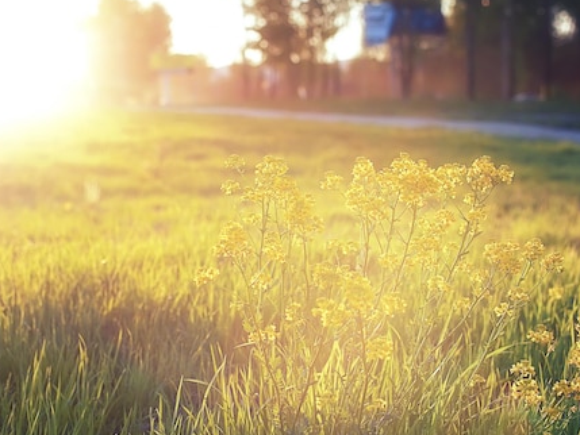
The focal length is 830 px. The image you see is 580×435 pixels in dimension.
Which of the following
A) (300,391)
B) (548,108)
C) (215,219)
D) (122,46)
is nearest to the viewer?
(300,391)

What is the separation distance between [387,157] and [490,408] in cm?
1093

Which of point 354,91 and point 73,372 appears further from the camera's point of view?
point 354,91

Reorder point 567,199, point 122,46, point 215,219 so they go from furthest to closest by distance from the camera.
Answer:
point 122,46
point 567,199
point 215,219

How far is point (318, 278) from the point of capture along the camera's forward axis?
176 centimetres

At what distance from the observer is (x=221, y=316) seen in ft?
10.0

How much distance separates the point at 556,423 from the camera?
2135 millimetres

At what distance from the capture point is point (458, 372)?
8.14 ft

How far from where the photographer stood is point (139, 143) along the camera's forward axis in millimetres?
16109

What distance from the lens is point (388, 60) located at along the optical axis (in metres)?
55.1

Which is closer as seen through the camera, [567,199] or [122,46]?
[567,199]

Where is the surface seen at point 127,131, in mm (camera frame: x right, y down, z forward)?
(-3967, -2100, 20183)

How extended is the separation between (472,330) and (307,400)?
39.2 inches

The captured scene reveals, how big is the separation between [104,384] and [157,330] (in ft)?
1.77

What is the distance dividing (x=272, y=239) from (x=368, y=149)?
13.1m

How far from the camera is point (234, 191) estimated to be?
205cm

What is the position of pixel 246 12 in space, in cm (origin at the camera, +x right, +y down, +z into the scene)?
(-257, -1211, 4936)

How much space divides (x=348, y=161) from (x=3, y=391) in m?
10.7

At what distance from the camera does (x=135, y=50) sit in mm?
73704

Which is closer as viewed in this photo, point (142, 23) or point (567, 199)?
point (567, 199)

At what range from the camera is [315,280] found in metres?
1.79

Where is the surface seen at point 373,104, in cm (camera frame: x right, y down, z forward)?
(355, -479, 3561)

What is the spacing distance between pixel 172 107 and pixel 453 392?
40461 mm
